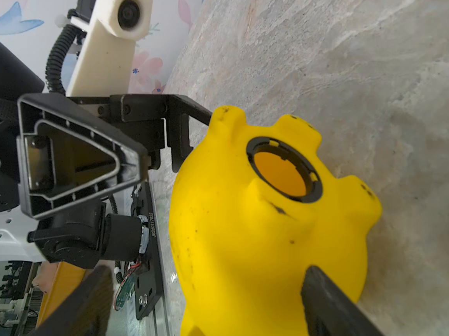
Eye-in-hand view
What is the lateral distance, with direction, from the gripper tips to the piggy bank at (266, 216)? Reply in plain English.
My estimate is 2.2 centimeters right.
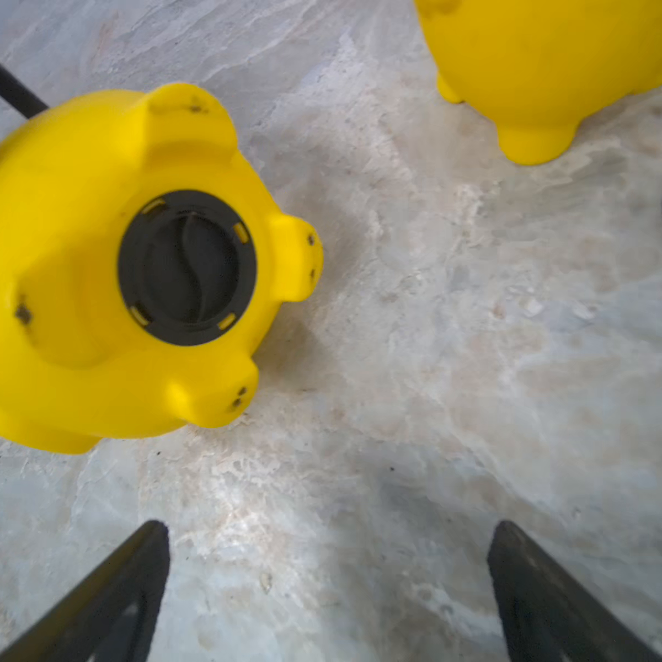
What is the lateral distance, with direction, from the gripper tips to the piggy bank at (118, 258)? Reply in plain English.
My estimate is 5.9 centimeters left.
